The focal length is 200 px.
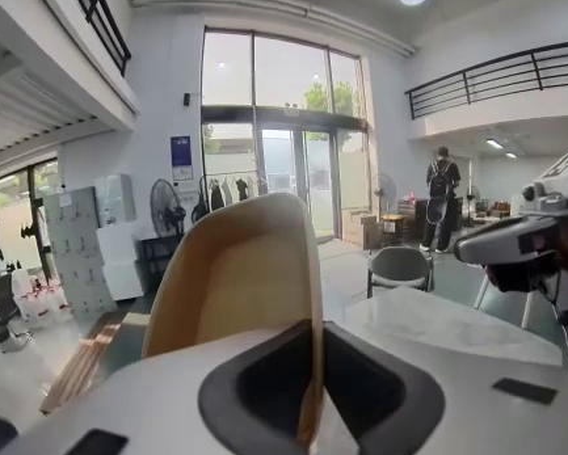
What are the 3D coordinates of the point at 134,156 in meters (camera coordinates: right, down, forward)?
(-2.274, -1.045, 2.589)

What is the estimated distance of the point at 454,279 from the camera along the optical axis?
1923 mm

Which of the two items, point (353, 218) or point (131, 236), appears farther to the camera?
point (353, 218)

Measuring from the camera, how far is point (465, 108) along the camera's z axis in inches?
101.90

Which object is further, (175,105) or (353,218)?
(353,218)

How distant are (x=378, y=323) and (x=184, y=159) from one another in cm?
325.8

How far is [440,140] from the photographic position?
419.3cm

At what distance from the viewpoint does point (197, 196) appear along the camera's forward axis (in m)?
3.018

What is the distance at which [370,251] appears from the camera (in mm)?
3338

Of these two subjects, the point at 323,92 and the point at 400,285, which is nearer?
the point at 400,285

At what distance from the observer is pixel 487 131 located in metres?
2.702

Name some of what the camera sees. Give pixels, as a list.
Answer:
- container (238,279)

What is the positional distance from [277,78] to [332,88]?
4.029ft

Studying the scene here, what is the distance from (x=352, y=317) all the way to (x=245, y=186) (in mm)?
2802

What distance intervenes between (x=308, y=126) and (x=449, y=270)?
11.551ft

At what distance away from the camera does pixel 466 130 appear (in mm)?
2815

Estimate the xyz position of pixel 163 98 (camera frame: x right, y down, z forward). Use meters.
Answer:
(-1.935, -1.976, 2.587)

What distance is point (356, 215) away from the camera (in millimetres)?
3527
